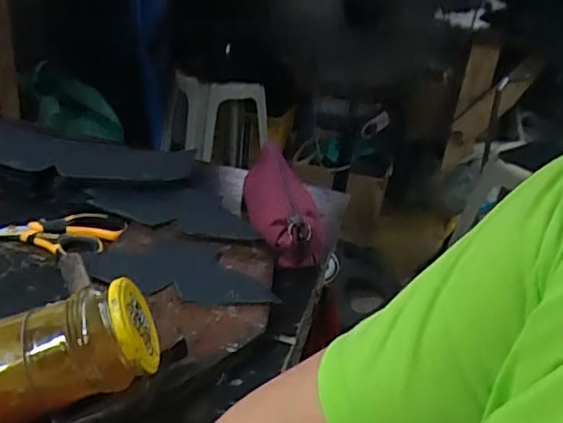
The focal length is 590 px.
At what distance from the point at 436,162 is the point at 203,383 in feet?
5.17

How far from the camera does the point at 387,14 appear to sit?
1.15 meters

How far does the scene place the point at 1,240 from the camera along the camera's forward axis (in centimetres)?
64.1

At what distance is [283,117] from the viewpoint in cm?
196.6

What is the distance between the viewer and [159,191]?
71.4cm

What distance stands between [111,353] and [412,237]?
1541 mm

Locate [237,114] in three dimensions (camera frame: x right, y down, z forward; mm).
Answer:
(-127, -279, 1714)

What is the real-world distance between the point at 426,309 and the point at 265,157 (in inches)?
19.69

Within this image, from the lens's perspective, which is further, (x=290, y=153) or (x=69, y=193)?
(x=290, y=153)

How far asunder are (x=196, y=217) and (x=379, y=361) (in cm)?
41.6

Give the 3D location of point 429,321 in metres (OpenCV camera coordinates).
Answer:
(0.067, 0.050, 0.267)

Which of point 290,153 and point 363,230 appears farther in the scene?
point 290,153

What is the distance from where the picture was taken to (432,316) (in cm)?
26.7

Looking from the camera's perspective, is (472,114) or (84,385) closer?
(84,385)

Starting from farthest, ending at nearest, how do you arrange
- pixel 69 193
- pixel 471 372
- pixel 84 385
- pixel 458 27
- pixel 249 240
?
1. pixel 458 27
2. pixel 69 193
3. pixel 249 240
4. pixel 84 385
5. pixel 471 372

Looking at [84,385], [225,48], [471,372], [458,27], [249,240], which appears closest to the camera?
[471,372]

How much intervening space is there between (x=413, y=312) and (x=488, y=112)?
5.336ft

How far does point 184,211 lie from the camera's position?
2.205 feet

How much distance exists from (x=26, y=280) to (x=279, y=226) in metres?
0.26

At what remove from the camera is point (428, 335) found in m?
0.27

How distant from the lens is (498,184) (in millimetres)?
1531

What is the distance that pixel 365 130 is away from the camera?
1.43m

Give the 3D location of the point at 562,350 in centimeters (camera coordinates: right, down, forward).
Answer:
(10.1, 5.0, 21.3)
